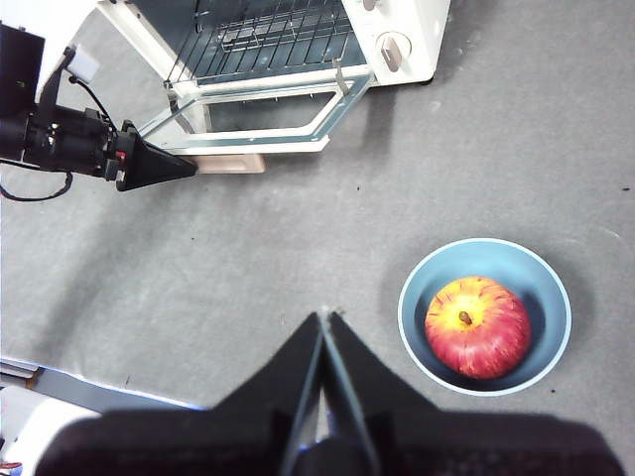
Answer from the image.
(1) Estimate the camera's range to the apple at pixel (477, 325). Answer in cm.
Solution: Estimated at 31.5 centimeters.
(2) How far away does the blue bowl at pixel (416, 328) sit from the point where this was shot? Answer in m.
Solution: It's 0.360 meters away.
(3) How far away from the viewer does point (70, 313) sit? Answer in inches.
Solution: Point (70, 313) sits about 22.5 inches away.
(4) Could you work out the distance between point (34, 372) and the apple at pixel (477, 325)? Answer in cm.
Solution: I get 52.8 centimeters.
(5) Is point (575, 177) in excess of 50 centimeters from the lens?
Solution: nope
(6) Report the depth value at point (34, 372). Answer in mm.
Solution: Around 548 millimeters.
